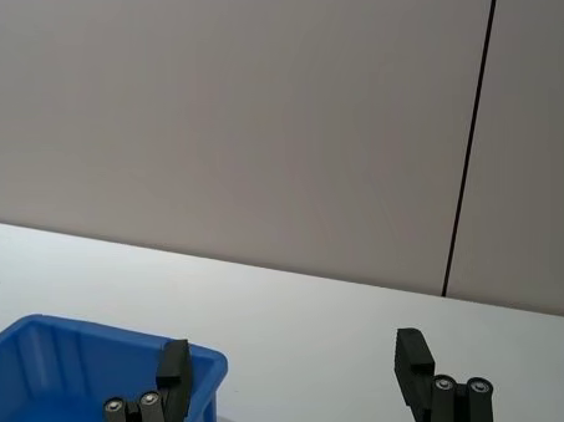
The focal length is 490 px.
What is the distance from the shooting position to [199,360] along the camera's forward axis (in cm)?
35.1

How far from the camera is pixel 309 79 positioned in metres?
0.52

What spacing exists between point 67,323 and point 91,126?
30.0cm

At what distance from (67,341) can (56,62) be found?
1.177 feet

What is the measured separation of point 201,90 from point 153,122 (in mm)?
72

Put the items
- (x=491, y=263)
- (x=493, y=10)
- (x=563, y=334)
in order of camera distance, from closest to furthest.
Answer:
(x=493, y=10), (x=563, y=334), (x=491, y=263)

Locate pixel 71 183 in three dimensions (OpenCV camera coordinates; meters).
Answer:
(-0.277, -0.036, 0.645)

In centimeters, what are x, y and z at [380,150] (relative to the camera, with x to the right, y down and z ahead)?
(10.4, -6.5, 52.2)

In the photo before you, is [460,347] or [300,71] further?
[300,71]

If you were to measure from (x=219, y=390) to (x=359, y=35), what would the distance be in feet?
1.19

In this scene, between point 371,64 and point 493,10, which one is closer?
point 493,10

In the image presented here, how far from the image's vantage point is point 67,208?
66.4 centimetres

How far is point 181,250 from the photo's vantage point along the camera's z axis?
64.2 cm

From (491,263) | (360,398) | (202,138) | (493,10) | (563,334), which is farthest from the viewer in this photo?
(202,138)

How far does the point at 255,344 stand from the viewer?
18.80 inches

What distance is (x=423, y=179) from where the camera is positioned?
51.9cm

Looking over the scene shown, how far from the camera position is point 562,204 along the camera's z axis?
1.593 ft

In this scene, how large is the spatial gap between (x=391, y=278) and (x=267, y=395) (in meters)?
0.22

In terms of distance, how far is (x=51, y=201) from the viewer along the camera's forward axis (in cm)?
66.5

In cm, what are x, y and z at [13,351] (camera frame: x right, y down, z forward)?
(-20.7, 10.8, 37.0)

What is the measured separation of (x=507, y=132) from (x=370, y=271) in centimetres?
21.3

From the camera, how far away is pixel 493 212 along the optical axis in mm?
510

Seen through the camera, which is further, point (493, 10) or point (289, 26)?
point (289, 26)
